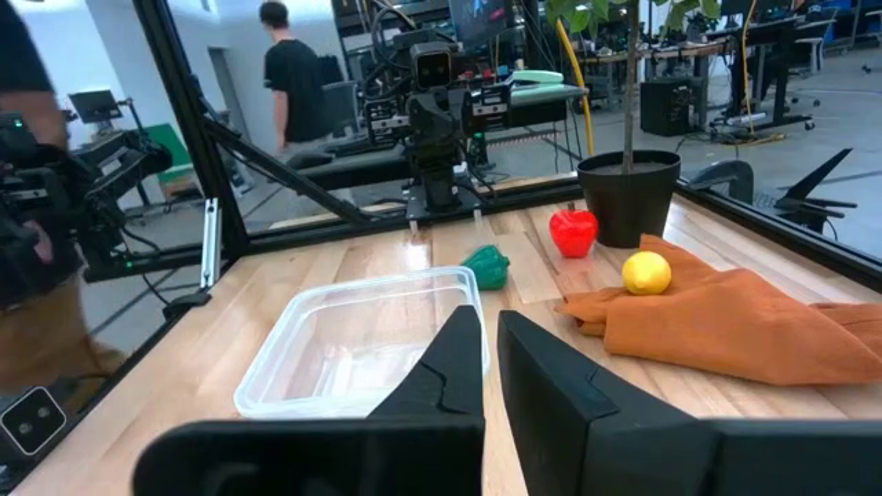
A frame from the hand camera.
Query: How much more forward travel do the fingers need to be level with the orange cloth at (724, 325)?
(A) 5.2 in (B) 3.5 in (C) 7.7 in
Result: (C) 7.7 in
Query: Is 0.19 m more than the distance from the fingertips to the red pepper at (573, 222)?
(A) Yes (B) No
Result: (B) No
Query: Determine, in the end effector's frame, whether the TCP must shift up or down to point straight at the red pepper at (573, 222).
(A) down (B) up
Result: (A) down
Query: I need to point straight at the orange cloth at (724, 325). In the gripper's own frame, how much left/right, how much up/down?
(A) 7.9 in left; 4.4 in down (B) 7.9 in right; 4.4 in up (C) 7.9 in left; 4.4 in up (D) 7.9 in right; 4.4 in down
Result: (D) 7.9 in right; 4.4 in down
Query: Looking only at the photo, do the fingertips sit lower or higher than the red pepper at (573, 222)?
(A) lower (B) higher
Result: (A) lower
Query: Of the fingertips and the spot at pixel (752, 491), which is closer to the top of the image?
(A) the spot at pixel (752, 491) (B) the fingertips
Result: (B) the fingertips
